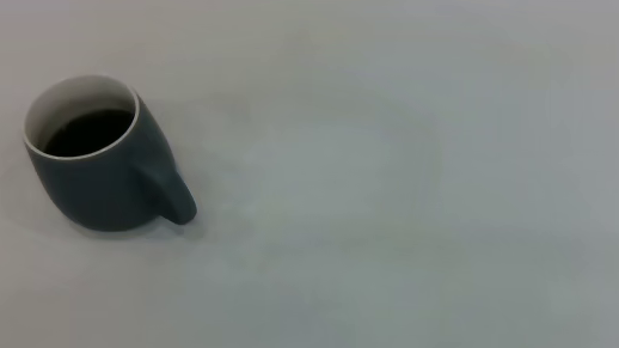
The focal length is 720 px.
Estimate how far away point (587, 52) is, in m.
0.667
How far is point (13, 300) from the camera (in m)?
0.533
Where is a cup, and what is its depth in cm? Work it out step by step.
Position in the image: (95, 141)
Opposite edges: (63, 80), (136, 226)
Size in pixels = sqrt((136 - 63)^2 + (226 - 80)^2) = 163 px
Actual size: about 11.6 cm
Depth = focal length * actual size / size in pixels = 720 * 11.6 / 163 = 51.2 cm
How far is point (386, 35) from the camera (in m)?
0.674
